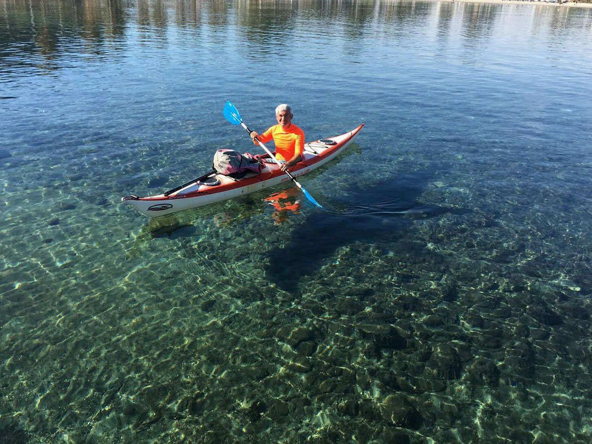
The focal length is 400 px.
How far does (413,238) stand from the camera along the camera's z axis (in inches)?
420

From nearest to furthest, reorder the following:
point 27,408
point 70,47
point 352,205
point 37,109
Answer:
point 27,408 → point 352,205 → point 37,109 → point 70,47

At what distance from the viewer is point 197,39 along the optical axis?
42.6 m

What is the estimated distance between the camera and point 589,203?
40.9ft

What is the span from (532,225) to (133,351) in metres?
10.5

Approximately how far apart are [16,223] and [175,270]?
4.77m

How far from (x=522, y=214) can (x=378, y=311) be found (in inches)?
252

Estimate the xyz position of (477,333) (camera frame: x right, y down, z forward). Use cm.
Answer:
(345, 212, 780)

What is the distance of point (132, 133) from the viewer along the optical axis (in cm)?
1667

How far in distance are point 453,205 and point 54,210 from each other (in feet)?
37.6

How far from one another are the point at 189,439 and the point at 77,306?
384 centimetres

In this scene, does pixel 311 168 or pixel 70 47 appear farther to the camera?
pixel 70 47

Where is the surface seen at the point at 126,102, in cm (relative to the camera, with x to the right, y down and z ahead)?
(-879, -619, 2077)

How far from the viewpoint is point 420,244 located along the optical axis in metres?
10.4

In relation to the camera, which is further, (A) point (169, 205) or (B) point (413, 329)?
(A) point (169, 205)

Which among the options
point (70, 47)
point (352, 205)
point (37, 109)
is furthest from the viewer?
point (70, 47)

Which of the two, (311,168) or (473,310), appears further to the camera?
(311,168)

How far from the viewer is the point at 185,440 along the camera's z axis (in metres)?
5.74

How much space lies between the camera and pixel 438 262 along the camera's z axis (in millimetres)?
9750

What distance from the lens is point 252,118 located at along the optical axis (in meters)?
19.3

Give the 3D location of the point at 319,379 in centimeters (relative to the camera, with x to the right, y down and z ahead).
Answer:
(39, 262, 674)

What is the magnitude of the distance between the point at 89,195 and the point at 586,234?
45.4ft

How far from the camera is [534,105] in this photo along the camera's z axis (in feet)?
75.2
